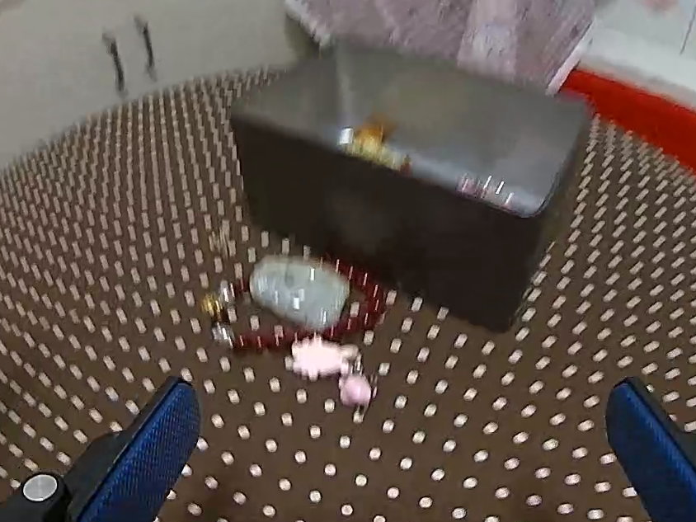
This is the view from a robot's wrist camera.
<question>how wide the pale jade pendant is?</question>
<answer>2.9 centimeters</answer>
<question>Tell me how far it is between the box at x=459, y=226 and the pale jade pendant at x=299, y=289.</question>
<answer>7.6 centimeters</answer>
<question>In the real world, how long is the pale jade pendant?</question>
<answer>4.3 centimeters</answer>
